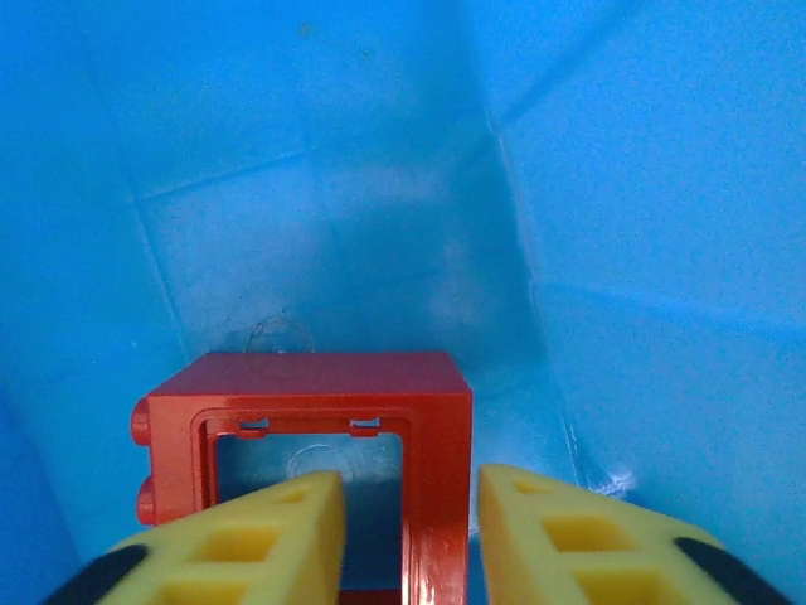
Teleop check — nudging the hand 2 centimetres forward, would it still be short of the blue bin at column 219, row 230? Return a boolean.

True

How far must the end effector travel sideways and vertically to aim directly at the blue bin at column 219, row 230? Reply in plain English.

About 4.4 centimetres left and 3.8 centimetres up.

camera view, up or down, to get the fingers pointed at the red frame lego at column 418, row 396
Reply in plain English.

I'd say up.

